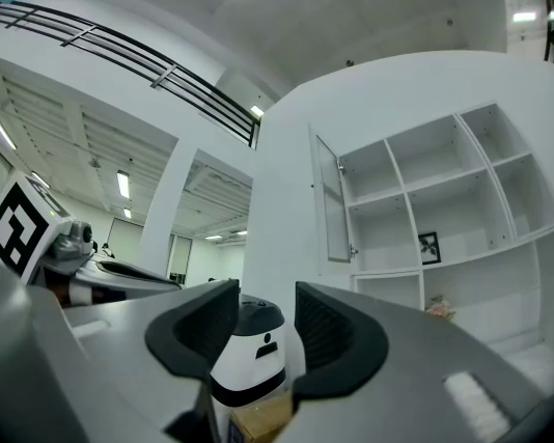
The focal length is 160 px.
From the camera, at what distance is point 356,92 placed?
1076 millimetres

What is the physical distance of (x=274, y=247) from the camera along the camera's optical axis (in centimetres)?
132.7

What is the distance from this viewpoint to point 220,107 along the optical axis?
1.912 m

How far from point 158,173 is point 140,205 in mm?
2192

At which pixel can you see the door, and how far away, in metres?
(331, 198), 0.607 metres

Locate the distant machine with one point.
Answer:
(249,359)

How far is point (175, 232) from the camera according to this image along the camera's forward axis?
579.7cm

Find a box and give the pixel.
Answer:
(257, 426)

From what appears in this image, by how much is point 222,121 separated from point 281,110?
85.4 centimetres

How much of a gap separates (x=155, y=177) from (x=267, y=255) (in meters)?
2.358

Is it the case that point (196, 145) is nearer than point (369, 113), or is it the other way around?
point (369, 113)

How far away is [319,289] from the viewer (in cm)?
10.2

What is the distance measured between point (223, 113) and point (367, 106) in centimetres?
189.1

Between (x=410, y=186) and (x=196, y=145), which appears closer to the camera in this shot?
(x=410, y=186)

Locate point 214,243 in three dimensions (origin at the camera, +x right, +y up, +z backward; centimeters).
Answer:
(-273.8, -99.0, -655.3)

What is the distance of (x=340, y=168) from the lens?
78.6 centimetres

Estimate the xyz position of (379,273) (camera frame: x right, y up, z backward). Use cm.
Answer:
(40.6, -21.1, -56.1)

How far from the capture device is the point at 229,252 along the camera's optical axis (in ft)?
20.040

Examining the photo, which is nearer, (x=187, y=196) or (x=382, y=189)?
(x=382, y=189)

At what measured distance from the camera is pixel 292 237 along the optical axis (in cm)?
122.6
